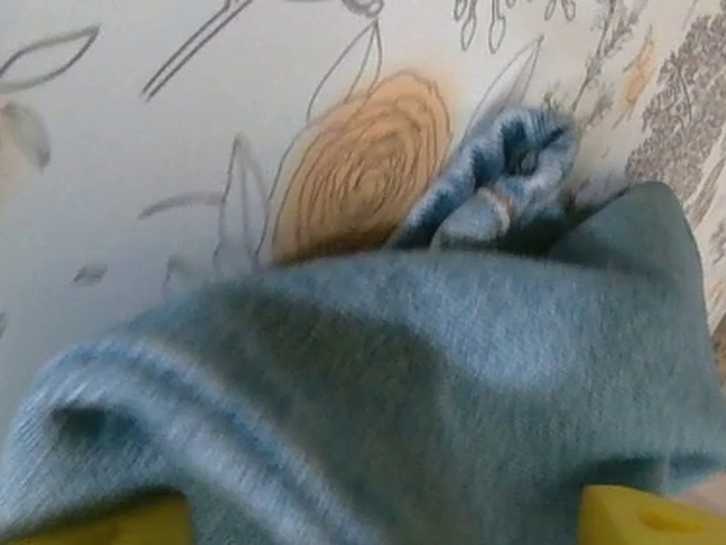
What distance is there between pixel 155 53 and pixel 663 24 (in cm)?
13.4

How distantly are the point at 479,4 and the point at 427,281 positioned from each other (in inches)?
1.69

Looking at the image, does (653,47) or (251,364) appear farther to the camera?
(653,47)

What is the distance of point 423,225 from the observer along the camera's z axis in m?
0.132

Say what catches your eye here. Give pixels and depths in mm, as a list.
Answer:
- trousers (418, 428): 102 mm

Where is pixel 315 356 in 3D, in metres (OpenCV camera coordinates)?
(-0.006, 0.010, 0.094)

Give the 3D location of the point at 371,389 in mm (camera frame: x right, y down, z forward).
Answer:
(1, 15, 98)

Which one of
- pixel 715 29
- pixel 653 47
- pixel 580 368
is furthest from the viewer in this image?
pixel 715 29

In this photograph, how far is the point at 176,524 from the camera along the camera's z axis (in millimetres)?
86

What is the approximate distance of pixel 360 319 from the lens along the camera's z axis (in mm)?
101

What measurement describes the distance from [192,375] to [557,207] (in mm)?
105

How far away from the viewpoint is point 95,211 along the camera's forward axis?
3.22 inches

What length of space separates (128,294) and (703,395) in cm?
11.1

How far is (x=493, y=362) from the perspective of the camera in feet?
0.374

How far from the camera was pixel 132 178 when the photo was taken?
83mm

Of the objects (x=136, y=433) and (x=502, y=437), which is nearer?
(x=136, y=433)

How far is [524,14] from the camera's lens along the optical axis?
0.125 meters

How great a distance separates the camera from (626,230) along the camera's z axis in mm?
165
